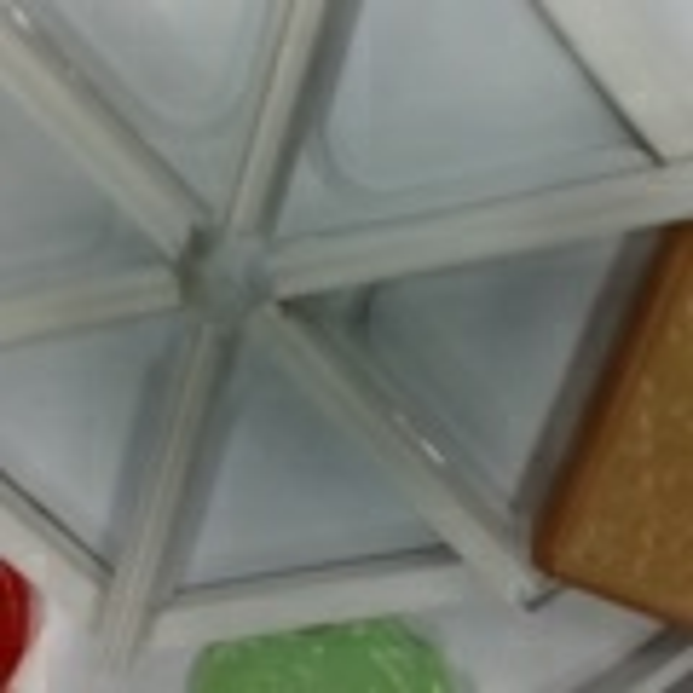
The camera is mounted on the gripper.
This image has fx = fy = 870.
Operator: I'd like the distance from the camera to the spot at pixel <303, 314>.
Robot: Maybe 6.8 inches.
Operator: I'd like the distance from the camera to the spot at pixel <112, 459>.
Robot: Maybe 7.7 inches.
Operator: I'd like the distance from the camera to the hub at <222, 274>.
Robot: Maybe 6.4 inches.
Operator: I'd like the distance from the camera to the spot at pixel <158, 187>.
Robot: Maybe 6.2 inches.
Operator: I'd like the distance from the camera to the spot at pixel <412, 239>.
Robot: Maybe 6.4 inches.
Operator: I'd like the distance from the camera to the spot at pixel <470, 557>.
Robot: Maybe 7.1 inches.
